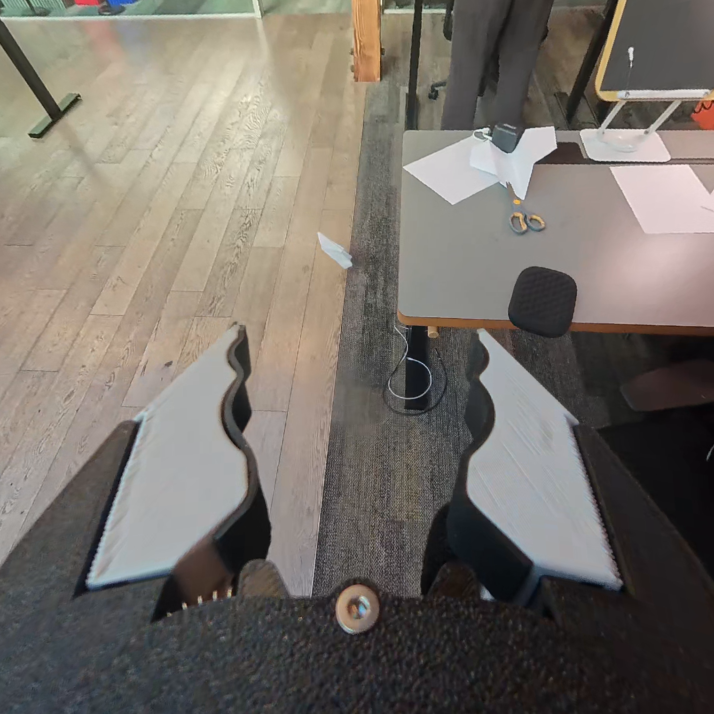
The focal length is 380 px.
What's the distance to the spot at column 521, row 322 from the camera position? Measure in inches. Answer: ~30.7 inches
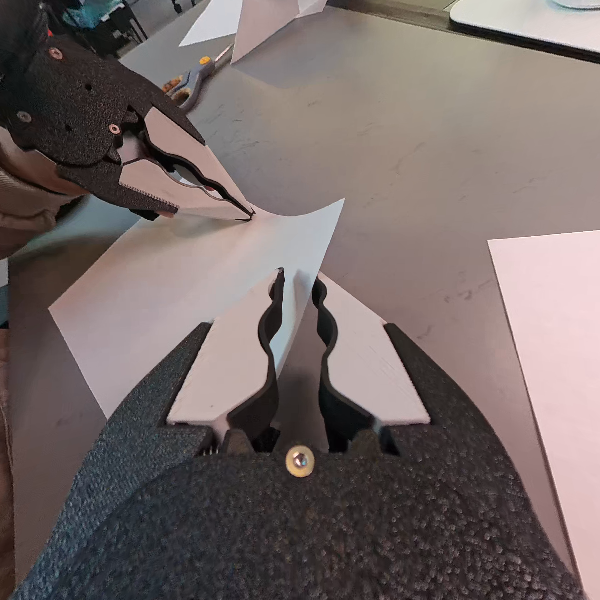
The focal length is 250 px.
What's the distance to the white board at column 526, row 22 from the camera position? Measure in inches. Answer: ~9.7 inches
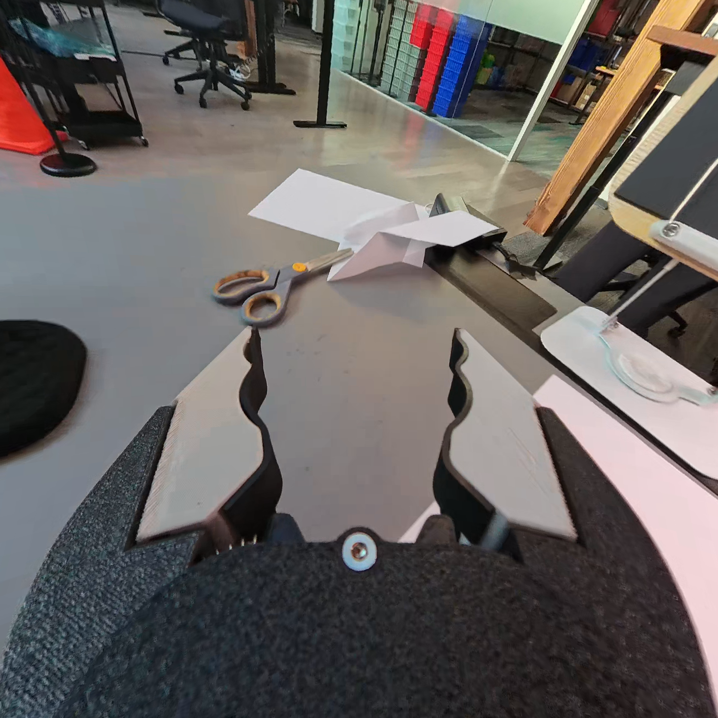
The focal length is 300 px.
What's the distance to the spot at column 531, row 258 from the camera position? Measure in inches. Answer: ~79.3 inches
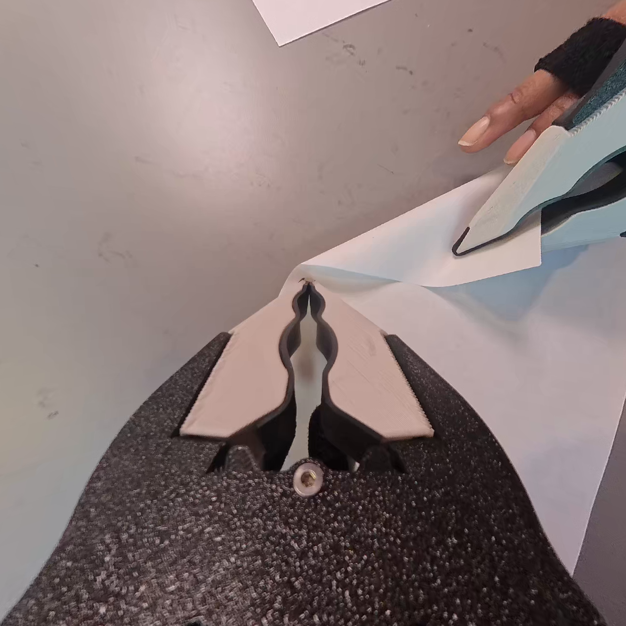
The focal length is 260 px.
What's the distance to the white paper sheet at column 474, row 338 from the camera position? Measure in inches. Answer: ~6.2 inches
